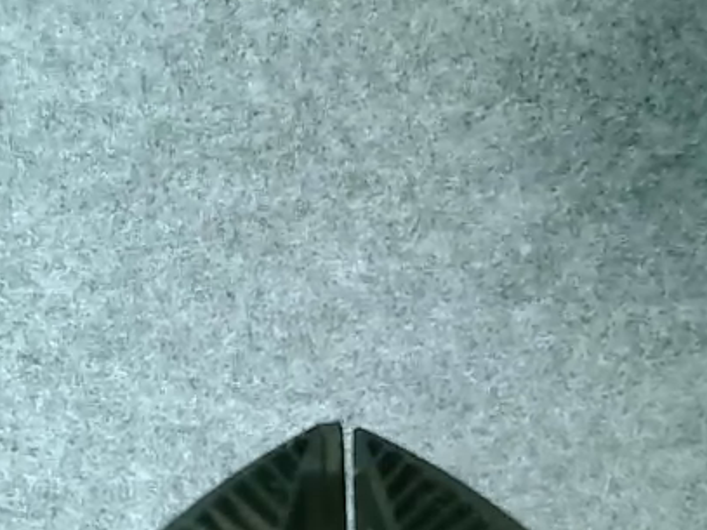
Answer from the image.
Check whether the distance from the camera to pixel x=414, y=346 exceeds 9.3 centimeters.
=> Yes.
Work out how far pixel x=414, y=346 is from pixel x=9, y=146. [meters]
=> 0.141 meters.
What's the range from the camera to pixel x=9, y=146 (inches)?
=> 9.9 inches.
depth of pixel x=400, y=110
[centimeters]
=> 21.6 centimeters.
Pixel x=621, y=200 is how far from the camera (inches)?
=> 7.9 inches.
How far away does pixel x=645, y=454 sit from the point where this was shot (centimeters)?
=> 20.7 centimeters.
